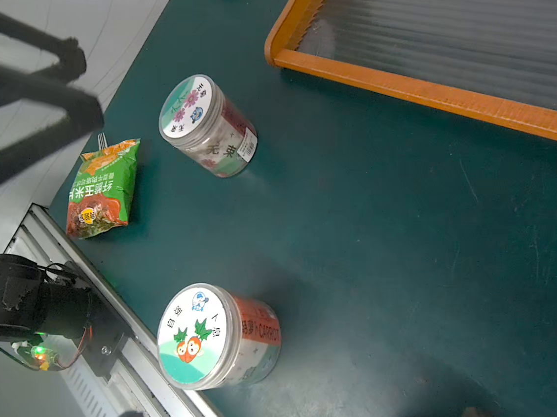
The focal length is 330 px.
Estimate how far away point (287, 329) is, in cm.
34.8
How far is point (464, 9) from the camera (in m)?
0.36
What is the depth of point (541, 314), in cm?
25.9
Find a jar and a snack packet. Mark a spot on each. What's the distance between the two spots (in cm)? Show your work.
Jar: at (203, 124), depth ≈ 36.5 cm
Snack packet: at (104, 182), depth ≈ 49.8 cm
Difference across the image ≈ 19.1 cm
Depth difference = 49.8 − 36.5 = 13.3 cm
Distance = √(difference across the image² + depth difference²) = √(19.1² + 13.3²) = 23.3 cm
